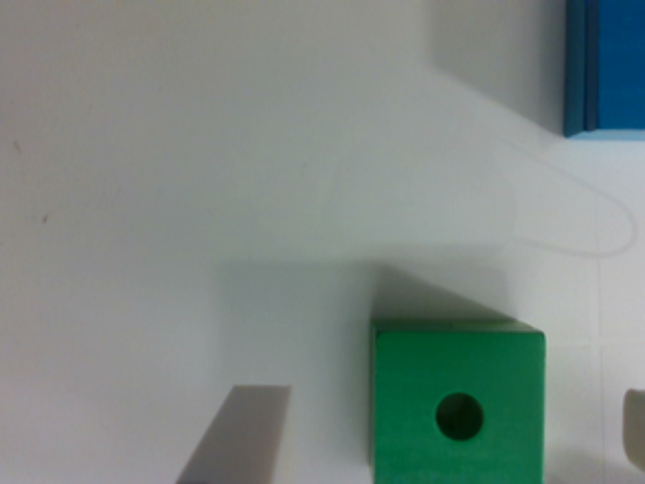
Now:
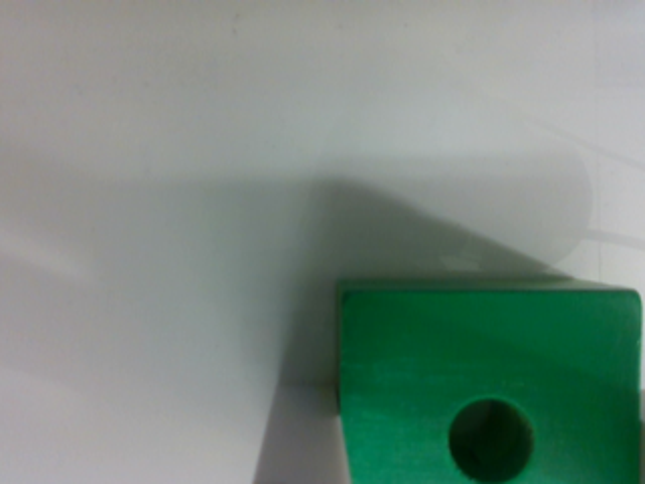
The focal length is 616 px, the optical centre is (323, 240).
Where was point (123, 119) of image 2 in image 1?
[238, 226]
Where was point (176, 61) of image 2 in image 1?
[270, 191]
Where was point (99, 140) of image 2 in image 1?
[224, 239]
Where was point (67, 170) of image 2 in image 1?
[205, 257]
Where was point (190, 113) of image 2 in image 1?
[278, 222]
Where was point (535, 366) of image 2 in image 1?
[483, 373]
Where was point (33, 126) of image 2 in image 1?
[184, 231]
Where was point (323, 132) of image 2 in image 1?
[359, 231]
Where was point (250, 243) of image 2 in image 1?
[315, 299]
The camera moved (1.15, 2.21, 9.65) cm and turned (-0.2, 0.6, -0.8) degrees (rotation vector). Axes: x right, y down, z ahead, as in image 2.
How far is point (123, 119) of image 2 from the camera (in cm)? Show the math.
In image 1: (238, 226)
Lens distortion: small
With the camera's turn undone = (238, 226) rotated by (0.2, -0.6, 0.8) degrees = (232, 223)
Disparity in x = 232 - 123 = 109 px
Pixels from centre = 232 - 323 = -91 px
Depth = (focal length * move right - pixels from centre * move ahead) / disparity = (616 * 1.15 - (-91) * 9.65) / 109 = (708.4 - (-878.15)) / 109 = 1586.55 / 109 = 14.6 cm
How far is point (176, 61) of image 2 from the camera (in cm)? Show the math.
In image 1: (270, 191)
Lens distortion: small
With the camera's turn undone = (270, 191) rotated by (0.2, -0.6, 0.8) degrees = (264, 188)
Disparity in y = 188 - 61 = 127 px
Pixels from centre = 188 - 240 = -52 px
Depth = (focal length * move down - pixels from centre * move ahead) / disparity = (616 * 2.21 - (-52) * 9.65) / 127 = (1361.36 - (-501.8)) / 127 = 1863.16 / 127 = 14.7 cm
